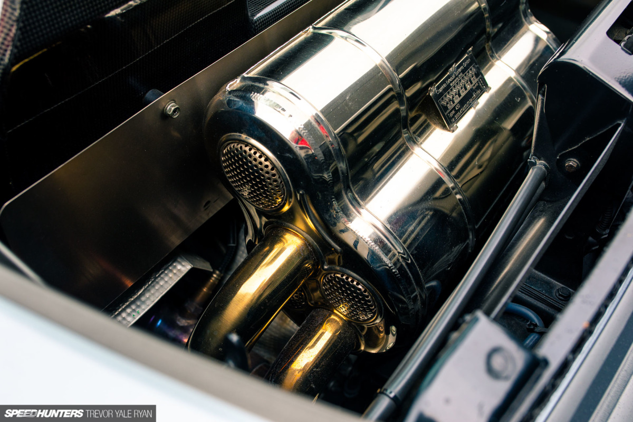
Prompt: What distance separates the spot at pixel column 45, row 27 from the camera?
Response: About 59.3 centimeters.

Prompt: I wonder if the gold-tinted exhaust pipe at pixel column 254, row 291 is further away from the camera than the metal manufacturer plaque at pixel column 459, row 89. Reply YES or NO.
Response: NO.

Prompt: Please determine how far apart the gold-tinted exhaust pipe at pixel column 254, row 291 and the metal manufacturer plaque at pixel column 459, row 89 are.
Response: About 37.6 centimeters.

Prompt: Is it the spot at pixel column 17, row 325 or the spot at pixel column 510, row 125 that's closer to the camera?
Response: The spot at pixel column 17, row 325.

